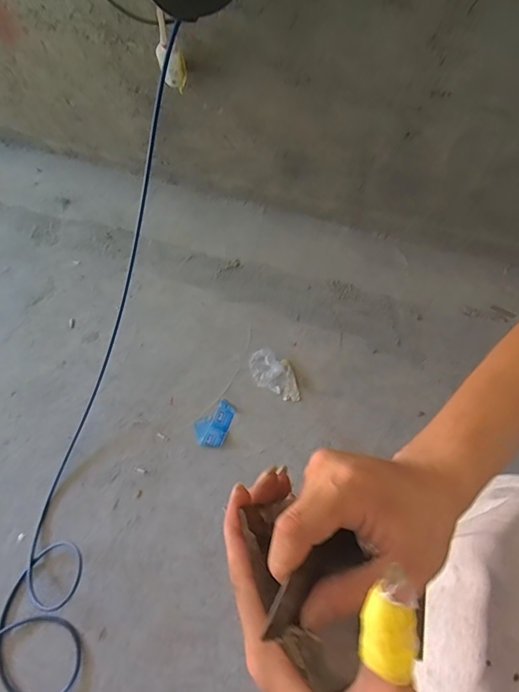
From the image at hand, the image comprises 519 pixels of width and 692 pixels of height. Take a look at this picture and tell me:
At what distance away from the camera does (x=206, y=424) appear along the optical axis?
1.40 m

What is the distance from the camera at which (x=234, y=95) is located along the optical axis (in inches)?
51.24

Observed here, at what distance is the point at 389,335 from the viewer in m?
1.53

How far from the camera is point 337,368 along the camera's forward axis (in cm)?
145.1

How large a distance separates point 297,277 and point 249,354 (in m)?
0.37

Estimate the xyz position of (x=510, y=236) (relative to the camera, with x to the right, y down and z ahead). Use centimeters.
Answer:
(95.4, -41.6, 153.6)

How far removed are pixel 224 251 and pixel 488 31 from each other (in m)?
1.04

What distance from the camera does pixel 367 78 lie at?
1133 mm

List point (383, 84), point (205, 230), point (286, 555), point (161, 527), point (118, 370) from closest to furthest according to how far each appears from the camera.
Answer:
point (286, 555), point (383, 84), point (161, 527), point (118, 370), point (205, 230)

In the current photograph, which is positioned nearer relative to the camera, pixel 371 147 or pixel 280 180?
pixel 371 147

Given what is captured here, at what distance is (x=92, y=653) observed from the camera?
1.17 m

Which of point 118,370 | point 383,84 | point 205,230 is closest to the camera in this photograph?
point 383,84

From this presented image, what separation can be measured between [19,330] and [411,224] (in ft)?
5.09

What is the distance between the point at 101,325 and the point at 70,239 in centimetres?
41.4

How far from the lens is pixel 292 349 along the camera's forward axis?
4.903 feet

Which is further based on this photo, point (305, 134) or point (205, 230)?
point (205, 230)

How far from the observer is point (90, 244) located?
5.463 feet

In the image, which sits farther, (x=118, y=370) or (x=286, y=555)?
(x=118, y=370)

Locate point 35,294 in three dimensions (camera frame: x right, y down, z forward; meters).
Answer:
(-0.873, -0.201, 1.575)

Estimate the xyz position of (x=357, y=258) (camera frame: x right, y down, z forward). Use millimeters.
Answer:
(401, -358, 1655)

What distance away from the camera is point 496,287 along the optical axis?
1.56 m

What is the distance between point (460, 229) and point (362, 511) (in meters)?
1.60

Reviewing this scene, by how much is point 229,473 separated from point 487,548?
1.10 m
